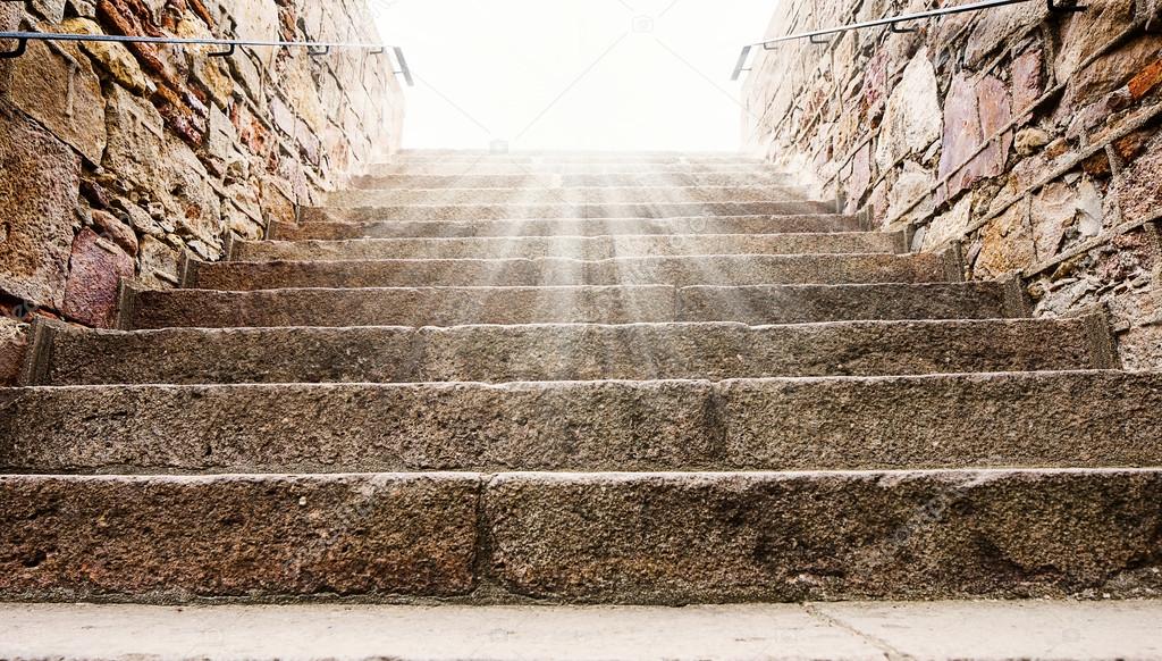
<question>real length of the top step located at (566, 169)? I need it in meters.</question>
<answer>Roughly 2.70 m.</answer>
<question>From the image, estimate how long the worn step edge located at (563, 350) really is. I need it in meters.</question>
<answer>Best guess, 2.90 m.</answer>
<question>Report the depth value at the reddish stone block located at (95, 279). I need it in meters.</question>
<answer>Somewhere near 2.08 m.</answer>
